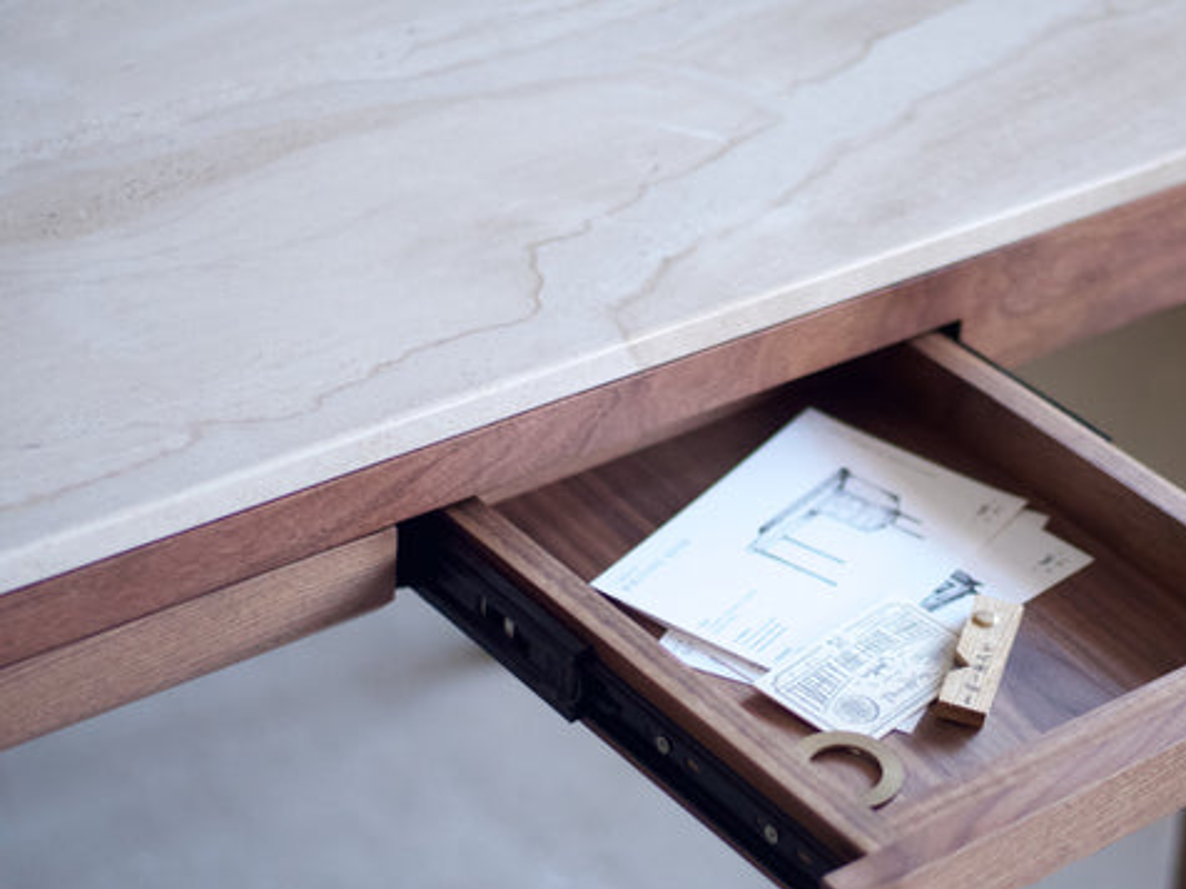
From this vantage point, how far off is the drawer box at [1067, 696] in meters? Round it. Format: JSON
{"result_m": 1.5}
Estimate depth: the metal ring at [865, 750]. [meters] Round it. Format: JSON
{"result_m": 1.4}
Say the depth of the paper with furniture sketch at [828, 549]. [meters] Round it. Format: JSON
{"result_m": 1.6}
Would you say the spot at pixel [88, 491] is behind the spot at pixel [915, 439], depth-wise, from the camera's view? Format: JSON
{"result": false}
Please tell me the depth of the spot at pixel [601, 190] as seen from the camera. [meters] Round it. Format: JSON
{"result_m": 1.7}
Camera-to-spot at pixel [733, 302] range in meters? Round it. Format: JSON
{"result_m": 1.6}
